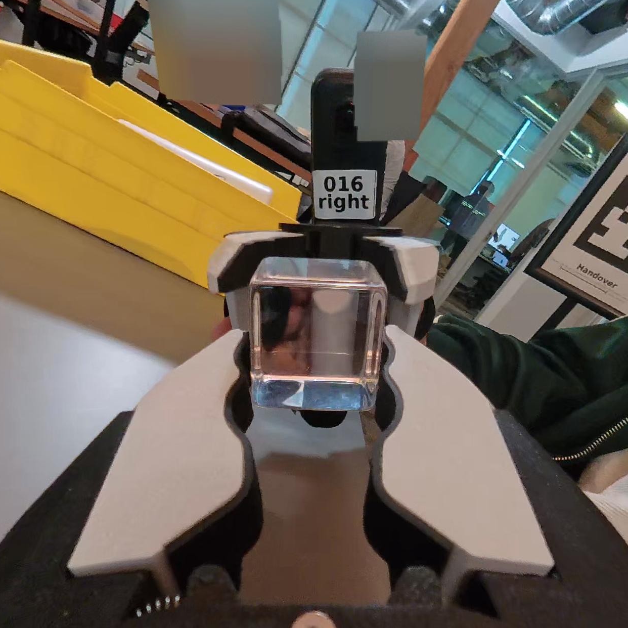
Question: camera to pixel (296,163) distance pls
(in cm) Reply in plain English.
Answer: That's 176.8 cm.

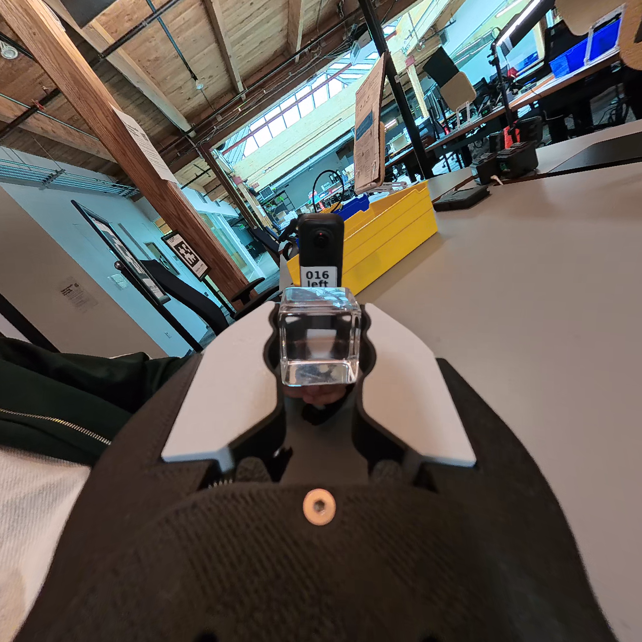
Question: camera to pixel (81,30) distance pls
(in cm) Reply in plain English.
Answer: That's 233.2 cm.

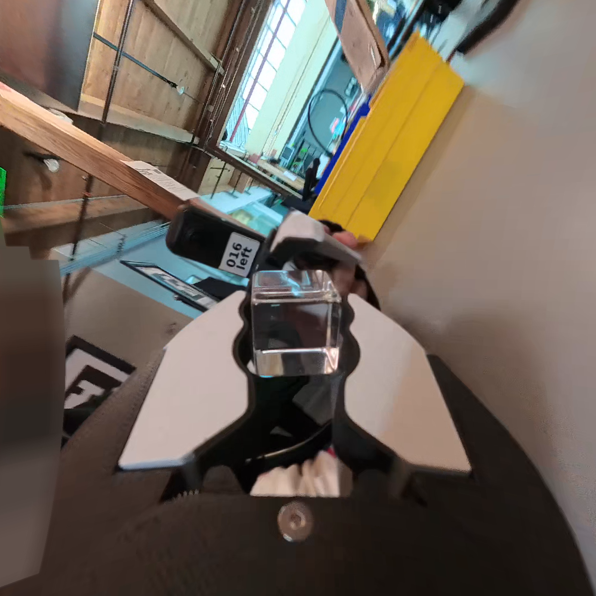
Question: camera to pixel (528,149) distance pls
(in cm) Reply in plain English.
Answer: That's 23.4 cm.

